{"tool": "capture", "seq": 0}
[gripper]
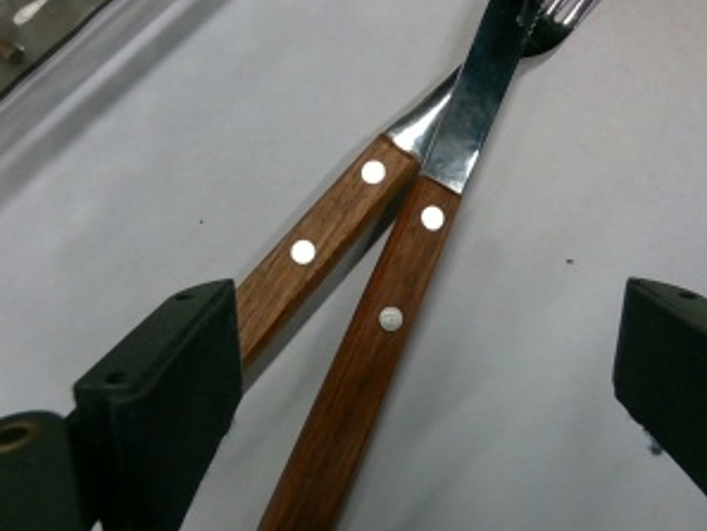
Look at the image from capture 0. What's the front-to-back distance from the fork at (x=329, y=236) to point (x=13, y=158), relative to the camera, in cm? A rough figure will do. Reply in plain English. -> The depth gap between the fork at (x=329, y=236) and the farther point (x=13, y=158) is 2 centimetres.
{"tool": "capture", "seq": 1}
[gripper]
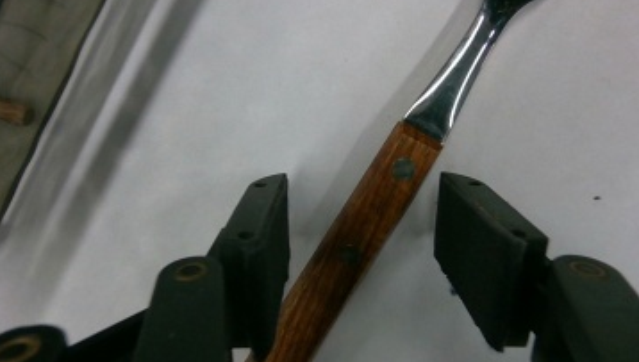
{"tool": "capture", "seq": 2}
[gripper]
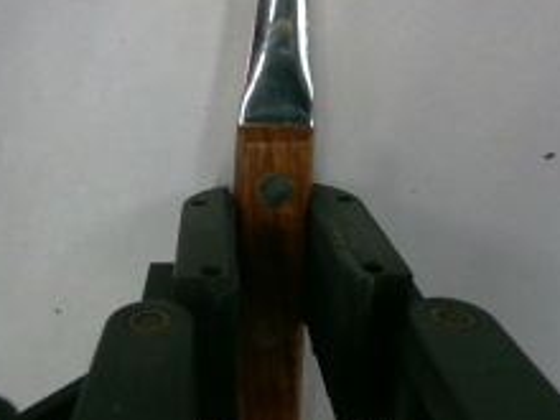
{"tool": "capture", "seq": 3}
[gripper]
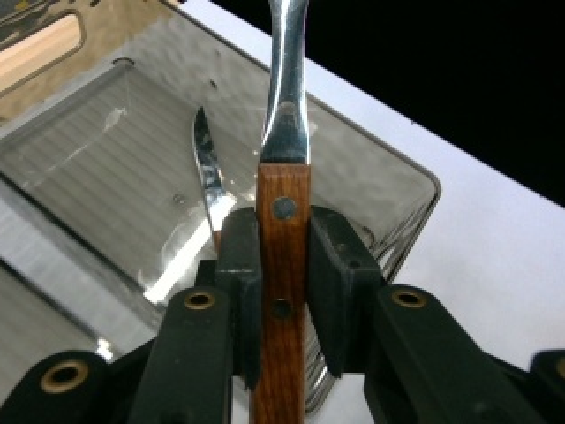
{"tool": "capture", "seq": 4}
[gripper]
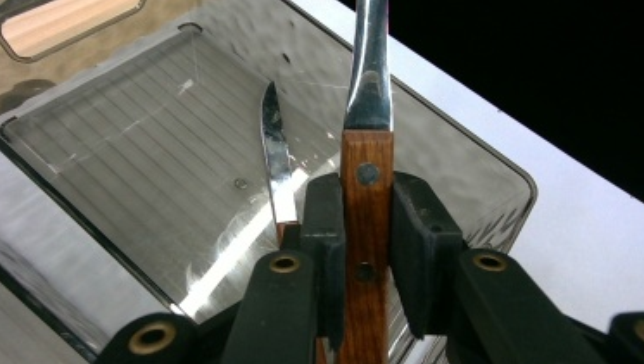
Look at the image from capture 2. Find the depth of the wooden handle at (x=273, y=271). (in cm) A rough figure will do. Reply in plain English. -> The estimated depth of the wooden handle at (x=273, y=271) from the camera is 9 centimetres.
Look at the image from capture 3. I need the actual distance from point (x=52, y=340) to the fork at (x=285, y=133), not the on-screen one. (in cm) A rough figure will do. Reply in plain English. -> The straight-line distance between point (x=52, y=340) and the fork at (x=285, y=133) is 20 centimetres.
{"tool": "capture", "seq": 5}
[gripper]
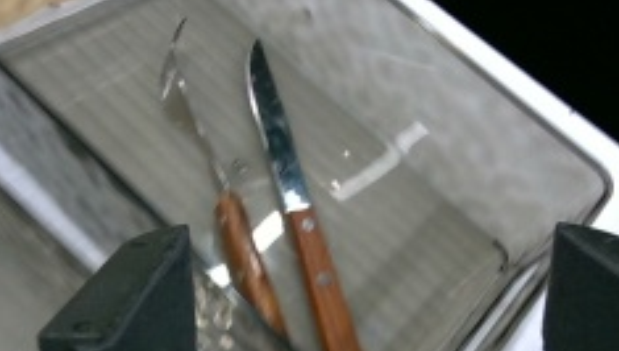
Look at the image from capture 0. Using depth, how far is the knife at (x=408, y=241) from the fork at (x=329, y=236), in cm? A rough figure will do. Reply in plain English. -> The distance separating the knife at (x=408, y=241) and the fork at (x=329, y=236) is roughly 2 centimetres.
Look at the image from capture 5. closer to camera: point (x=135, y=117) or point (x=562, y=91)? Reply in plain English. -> Between point (x=135, y=117) and point (x=562, y=91), the one closer to the camera is point (x=135, y=117).
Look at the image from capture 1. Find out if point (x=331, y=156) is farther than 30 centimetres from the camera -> no
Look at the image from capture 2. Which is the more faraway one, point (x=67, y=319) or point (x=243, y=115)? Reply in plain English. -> Looking at point (x=67, y=319) and point (x=243, y=115), the one further back is point (x=67, y=319).
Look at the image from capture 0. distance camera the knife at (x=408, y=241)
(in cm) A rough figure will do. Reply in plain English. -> Seen from the camera, the knife at (x=408, y=241) lies at a depth of 13 centimetres.
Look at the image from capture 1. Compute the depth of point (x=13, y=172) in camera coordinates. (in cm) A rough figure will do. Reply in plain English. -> In camera coordinates, point (x=13, y=172) has a depth of 11 centimetres.
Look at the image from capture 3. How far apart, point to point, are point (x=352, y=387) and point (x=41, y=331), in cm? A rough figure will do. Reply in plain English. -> Measured in 3D, the distance from point (x=352, y=387) to point (x=41, y=331) is 18 centimetres.
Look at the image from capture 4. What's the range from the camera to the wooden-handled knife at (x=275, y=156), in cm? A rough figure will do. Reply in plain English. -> Measured from the camera, the wooden-handled knife at (x=275, y=156) is 25 centimetres away.
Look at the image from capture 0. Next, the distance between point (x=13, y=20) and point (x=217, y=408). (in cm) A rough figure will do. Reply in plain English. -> The real-world distance between point (x=13, y=20) and point (x=217, y=408) is approximately 12 centimetres.
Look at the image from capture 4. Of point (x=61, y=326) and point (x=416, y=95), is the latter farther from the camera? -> yes
